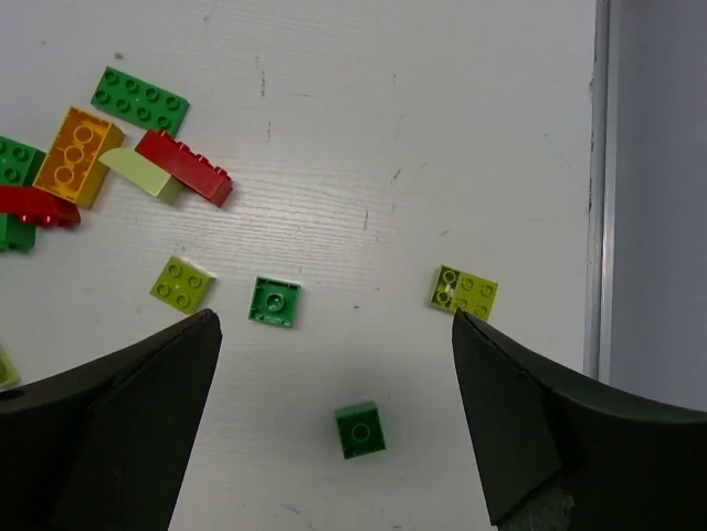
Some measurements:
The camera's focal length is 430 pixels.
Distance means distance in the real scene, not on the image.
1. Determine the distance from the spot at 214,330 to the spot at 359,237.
Between the spot at 214,330 and the spot at 359,237, the distance is 0.210 m.
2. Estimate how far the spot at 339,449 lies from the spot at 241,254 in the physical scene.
The distance of the spot at 241,254 from the spot at 339,449 is about 0.169 m.
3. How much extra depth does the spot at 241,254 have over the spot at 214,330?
The depth of the spot at 241,254 minus the depth of the spot at 214,330 comes out to 0.190 m.
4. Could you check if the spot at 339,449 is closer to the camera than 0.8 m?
yes
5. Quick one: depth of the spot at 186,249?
The z-distance from the camera to the spot at 186,249 is 0.331 m.
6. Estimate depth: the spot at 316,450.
The depth of the spot at 316,450 is 0.333 m.
